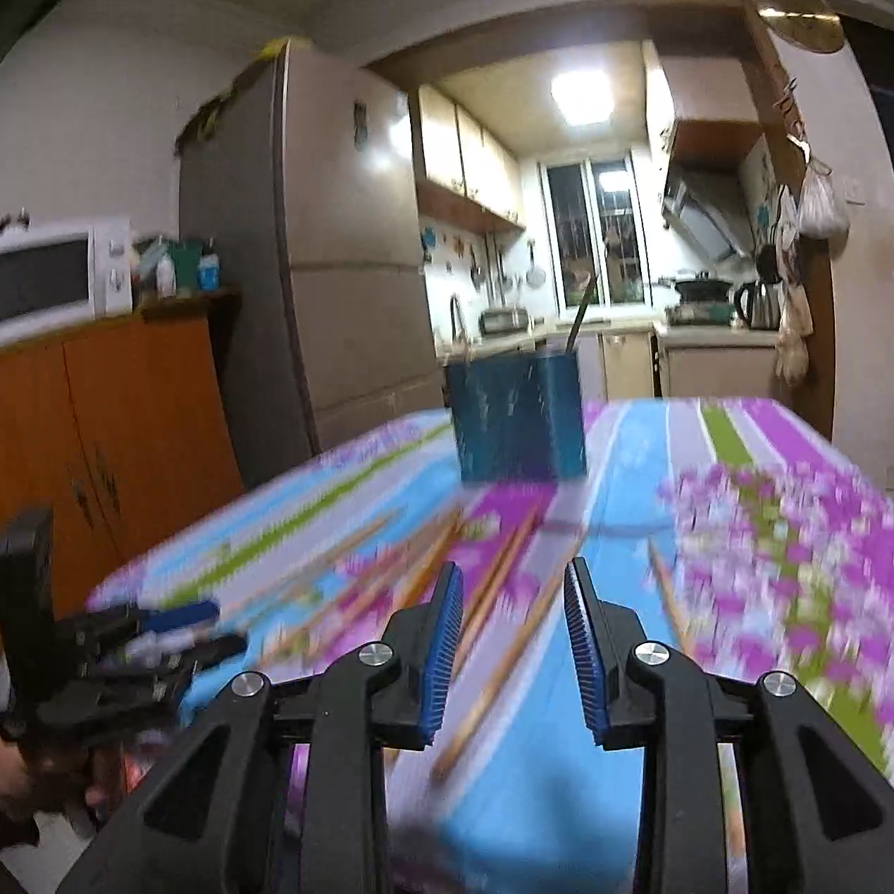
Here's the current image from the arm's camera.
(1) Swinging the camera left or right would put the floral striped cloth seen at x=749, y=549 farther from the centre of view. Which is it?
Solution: left
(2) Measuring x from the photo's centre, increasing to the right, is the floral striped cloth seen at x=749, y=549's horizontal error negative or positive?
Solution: positive
